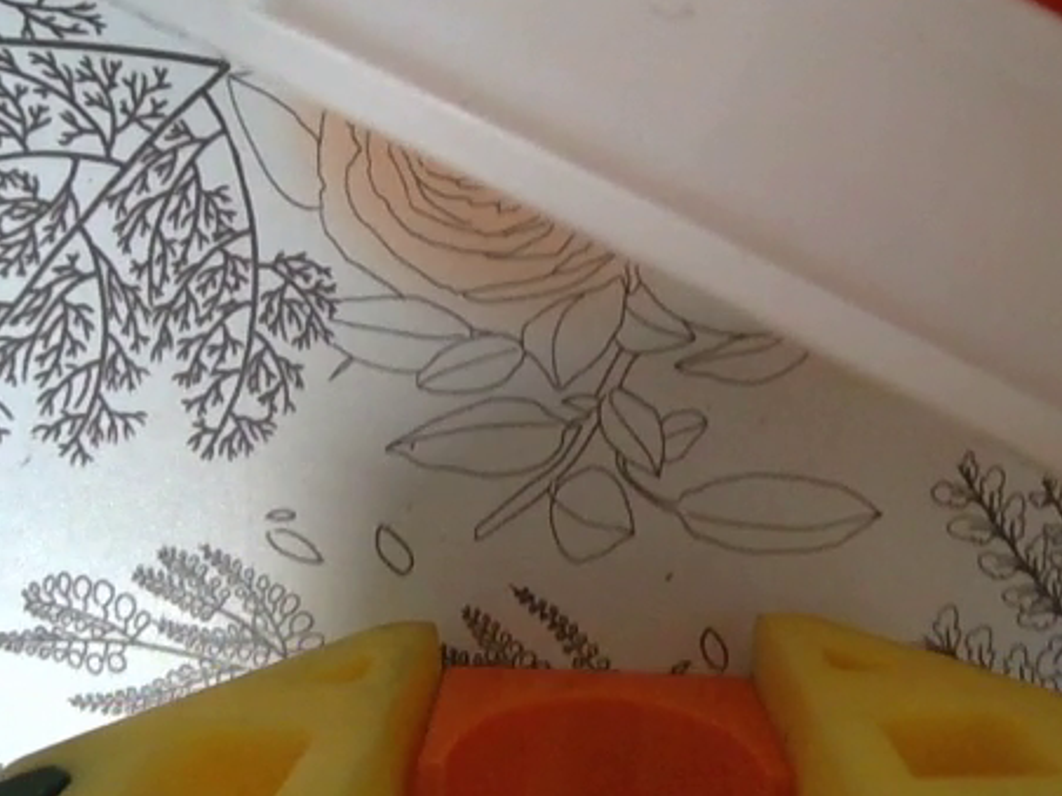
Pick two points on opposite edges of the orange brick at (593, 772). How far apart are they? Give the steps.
Physical size ≈ 3.1 cm
Edge pixels: (417, 772), (790, 772)
Apparent size = 790 − 417 = 373 px
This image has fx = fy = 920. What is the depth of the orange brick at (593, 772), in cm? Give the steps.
Depth = focal length × physical size / apparent size = 920 × 3.1 / 373 = 7.6 cm
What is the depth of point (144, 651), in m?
0.095
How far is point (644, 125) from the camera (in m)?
0.054
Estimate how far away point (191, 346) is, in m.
0.094
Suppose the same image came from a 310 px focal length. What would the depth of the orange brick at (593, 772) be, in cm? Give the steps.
Depth = focal length × physical size / apparent size = 310 × 3.1 / 373 = 2.6 cm
